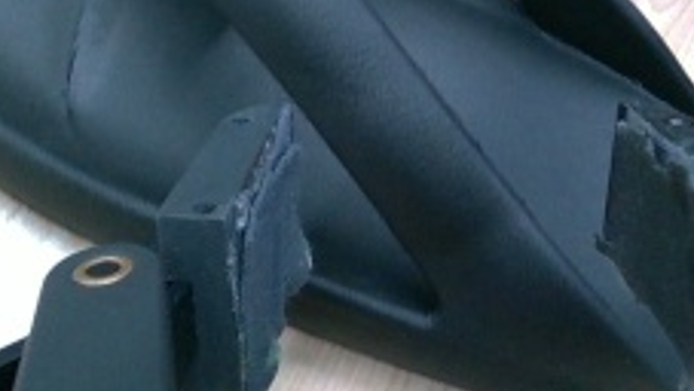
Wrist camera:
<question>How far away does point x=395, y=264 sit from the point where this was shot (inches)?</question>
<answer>5.6 in or so.</answer>
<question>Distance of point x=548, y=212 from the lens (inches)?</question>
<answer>Close to 6.5 in.</answer>
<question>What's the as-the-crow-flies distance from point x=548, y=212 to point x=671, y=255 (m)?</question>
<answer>0.078 m or so.</answer>
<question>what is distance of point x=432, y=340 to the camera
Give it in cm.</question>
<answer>About 14.1 cm.</answer>
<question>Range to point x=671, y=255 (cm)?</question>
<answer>The depth is 8.7 cm.</answer>
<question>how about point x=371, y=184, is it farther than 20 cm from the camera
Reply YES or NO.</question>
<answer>NO.</answer>
